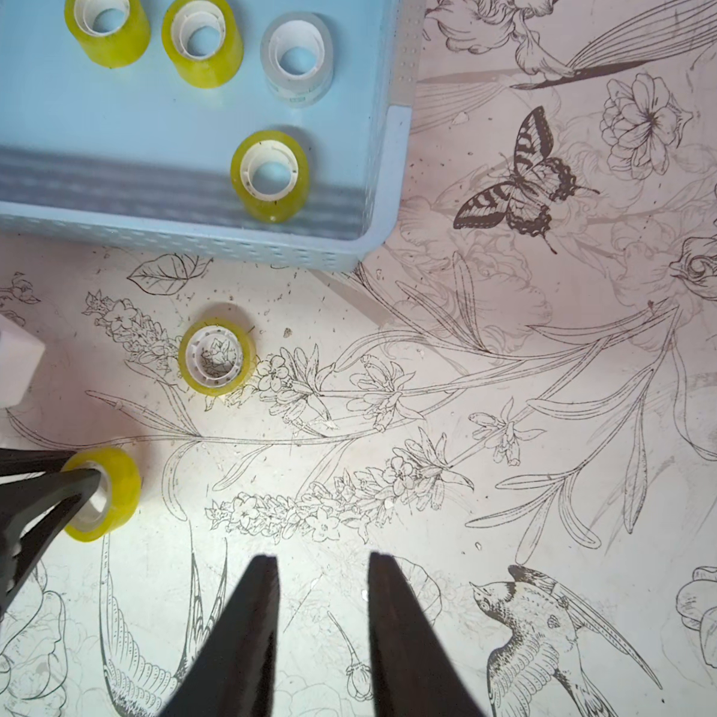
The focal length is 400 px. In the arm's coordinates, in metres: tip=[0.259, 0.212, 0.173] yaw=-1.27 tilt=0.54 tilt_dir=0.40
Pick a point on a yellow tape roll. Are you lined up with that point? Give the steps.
Yellow tape roll: pixel (113, 48)
Spot straight below the gripper: (339, 457)
Gap right in the picture ≈ -0.148 m
Gap up in the picture ≈ 0.247 m
Picture right, in the arm's axes = (cos(yaw), sin(yaw)) = (cos(-1.27), sin(-1.27)) = (0.296, -0.955)
Picture up, in the arm's axes = (-sin(yaw), cos(yaw)) = (0.955, 0.296)
Move = gap right × picture right + gap up × picture up = -0.148 × (0.296, -0.955) + 0.247 × (0.955, 0.296) = (0.192, 0.214) m
Target = tip + move = (0.259, 0.212) + (0.192, 0.214) = (0.451, 0.426) m
Distance to move = √(0.192² + 0.214²) = 0.288 m
Lined up (within 0.02 m)? 0.288 ≥ 0.02, so no
